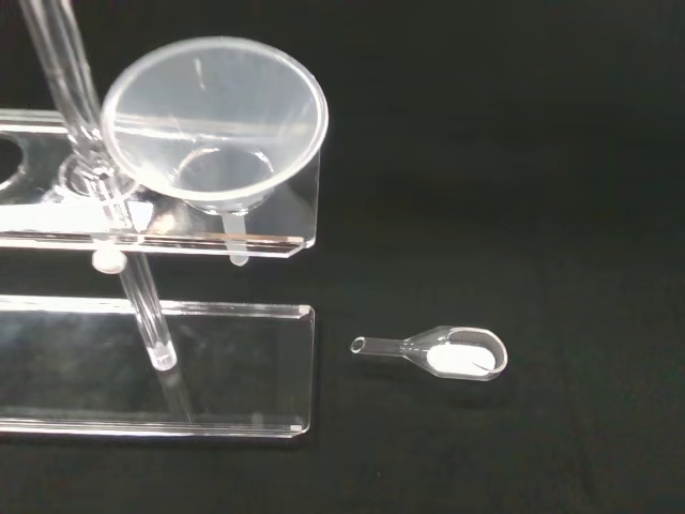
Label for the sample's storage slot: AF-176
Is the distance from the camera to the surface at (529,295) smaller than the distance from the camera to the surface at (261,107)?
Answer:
no
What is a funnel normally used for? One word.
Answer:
Pouring
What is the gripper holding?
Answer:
Nothing; no gripper is visible.
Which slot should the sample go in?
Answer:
The sample should go in slot AF-176.
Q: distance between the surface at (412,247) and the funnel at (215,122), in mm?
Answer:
They're about 247 millimetres apart.
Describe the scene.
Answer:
A clear plastic rack stands on a black surface, holding a glass tube and a translucent funnel. To the right of the rack lies a small clear glass scoop with white material in its bowl.
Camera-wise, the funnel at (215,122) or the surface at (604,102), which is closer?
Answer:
The funnel at (215,122) is nearer the lens.
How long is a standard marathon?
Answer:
A standard marathon is about 42.2 kilometres long.
